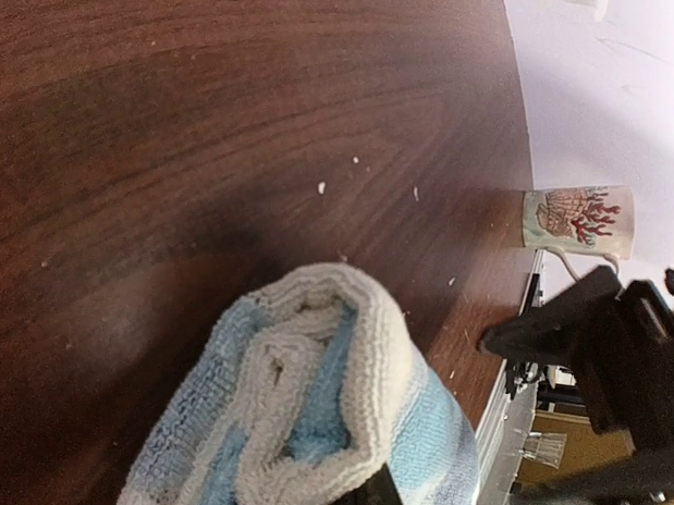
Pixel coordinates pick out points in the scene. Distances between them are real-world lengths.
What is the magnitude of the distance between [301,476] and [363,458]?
1.3 centimetres

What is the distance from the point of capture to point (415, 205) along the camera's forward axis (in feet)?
0.542

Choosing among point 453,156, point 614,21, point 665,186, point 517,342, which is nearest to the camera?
point 517,342

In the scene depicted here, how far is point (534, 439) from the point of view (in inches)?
26.44

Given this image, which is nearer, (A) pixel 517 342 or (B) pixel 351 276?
(B) pixel 351 276

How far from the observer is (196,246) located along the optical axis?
80mm

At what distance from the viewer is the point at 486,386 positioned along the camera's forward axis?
1.008 feet

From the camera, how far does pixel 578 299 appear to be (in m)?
0.154

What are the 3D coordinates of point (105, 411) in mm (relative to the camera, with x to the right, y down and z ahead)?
(-49, 32, 61)

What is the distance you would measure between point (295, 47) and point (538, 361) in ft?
0.635

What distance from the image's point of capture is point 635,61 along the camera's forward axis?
349mm

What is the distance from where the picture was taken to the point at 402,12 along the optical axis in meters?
0.153

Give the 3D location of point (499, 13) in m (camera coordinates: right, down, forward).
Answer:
(0.188, -0.285, 0.342)

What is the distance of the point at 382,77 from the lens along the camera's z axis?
140mm

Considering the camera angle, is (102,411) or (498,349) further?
(498,349)

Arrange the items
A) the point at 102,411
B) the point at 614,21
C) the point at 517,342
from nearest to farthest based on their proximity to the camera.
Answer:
the point at 102,411, the point at 517,342, the point at 614,21

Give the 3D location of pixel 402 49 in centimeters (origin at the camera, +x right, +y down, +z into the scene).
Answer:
(3.0, -9.6, 15.3)

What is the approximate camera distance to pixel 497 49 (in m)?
0.316

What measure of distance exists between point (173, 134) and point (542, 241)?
42.9 cm

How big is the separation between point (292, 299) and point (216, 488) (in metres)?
0.045

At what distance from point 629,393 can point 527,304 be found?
339mm

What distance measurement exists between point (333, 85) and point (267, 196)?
49mm

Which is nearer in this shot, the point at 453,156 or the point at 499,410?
the point at 453,156
